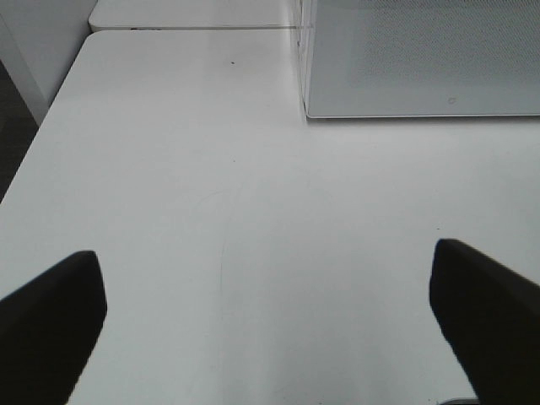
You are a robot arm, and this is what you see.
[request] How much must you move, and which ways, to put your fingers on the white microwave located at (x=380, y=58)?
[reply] Right: 131 millimetres; up: 37 millimetres; forward: 387 millimetres
